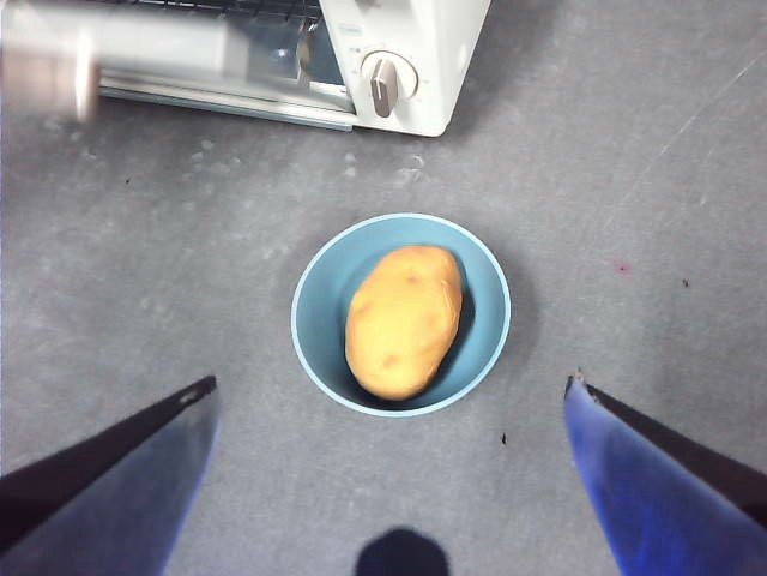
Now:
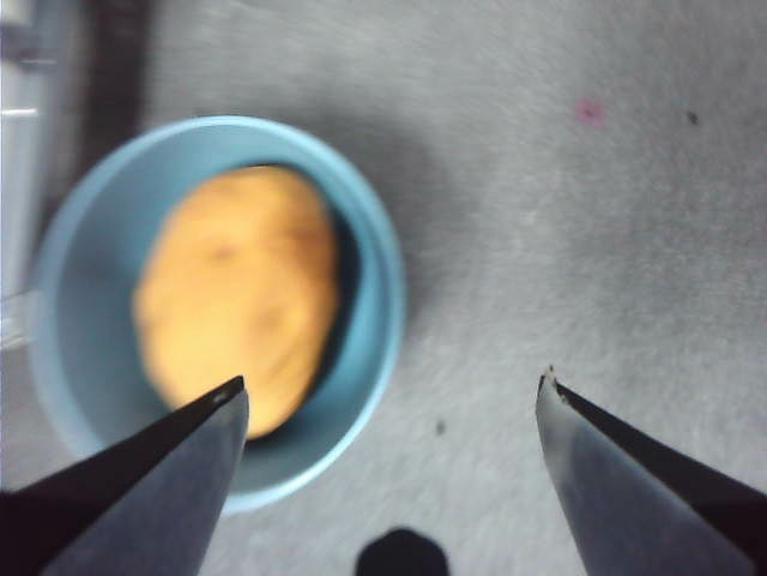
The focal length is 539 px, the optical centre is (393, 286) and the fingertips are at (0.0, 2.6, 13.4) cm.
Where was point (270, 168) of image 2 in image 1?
[438, 247]
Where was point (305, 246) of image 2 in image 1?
[451, 290]
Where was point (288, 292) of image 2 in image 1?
[442, 308]
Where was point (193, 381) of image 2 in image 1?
[379, 344]
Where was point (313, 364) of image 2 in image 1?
[437, 362]
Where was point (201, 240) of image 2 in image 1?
[402, 270]
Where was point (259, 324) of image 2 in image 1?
[425, 320]
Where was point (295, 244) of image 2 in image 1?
[448, 286]
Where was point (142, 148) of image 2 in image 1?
[367, 223]
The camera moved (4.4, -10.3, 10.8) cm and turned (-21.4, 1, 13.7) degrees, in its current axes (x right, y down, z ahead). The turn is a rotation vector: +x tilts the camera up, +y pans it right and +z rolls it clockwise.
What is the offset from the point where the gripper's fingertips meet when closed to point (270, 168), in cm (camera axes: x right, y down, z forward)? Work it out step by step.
Same point in image 1: (438, 247)
Lens distortion: small
Without the rotation = (438, 247) rotated by (21.4, -1, -13.7) degrees = (395, 21)
Parallax in y = 21 - 168 = -147 px
Pixels from centre = 21 - 286 = -265 px
Depth = (focal length * move down - pixels from centre * move ahead) / parallax = (539 * (-10.3) - (-265) * 10.8) / (-147) = (-5551.7 - (-2862)) / (-147) = -2689.7 / (-147) = 18.3 cm
Right of the camera = (x - centre x) * depth / focal length = (270 - 393) * 18.3 / 539 = -4.2 cm
Down from the camera = (y - centre y) * depth / focal length = (168 - 286) * 18.3 / 539 = -4.0 cm
From the fingertips = (right, down, depth) - fingertips = (-4.2, -4.0, 18.3) - (0.0, 2.6, 13.4) = (-4.2, -6.6, 4.9) cm
Between the fingers? no
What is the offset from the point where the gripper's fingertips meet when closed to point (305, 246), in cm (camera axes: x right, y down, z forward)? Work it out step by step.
Same point in image 1: (451, 290)
Lens distortion: small
Without the rotation = (451, 290) rotated by (21.4, -1, -13.7) degrees = (419, 67)
Parallax in y = 67 - 246 = -179 px
Pixels from centre = 67 - 286 = -219 px
Depth = (focal length * move down - pixels from centre * move ahead) / parallax = (539 * (-10.3) - (-219) * 10.8) / (-179) = (-5551.7 - (-2365.2)) / (-179) = -3186.5 / (-179) = 17.8 cm
Right of the camera = (x - centre x) * depth / focal length = (305 - 393) * 17.8 / 539 = -2.9 cm
Down from the camera = (y - centre y) * depth / focal length = (246 - 286) * 17.8 / 539 = -1.3 cm
From the fingertips = (right, down, depth) - fingertips = (-2.9, -1.3, 17.8) - (0.0, 2.6, 13.4) = (-2.9, -3.9, 4.4) cm
Between the fingers? no
